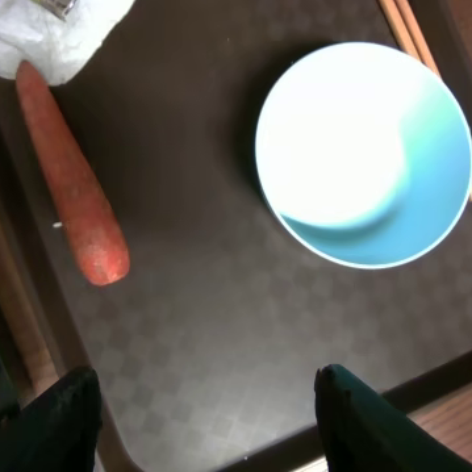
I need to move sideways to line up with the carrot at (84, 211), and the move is 2.6in left.
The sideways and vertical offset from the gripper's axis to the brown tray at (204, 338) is 0.1in left and 3.7in down.
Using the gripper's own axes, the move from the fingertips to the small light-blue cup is 2.6in right, 0.8in up and 7.8in forward.
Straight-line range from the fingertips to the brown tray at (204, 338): 6.3in.
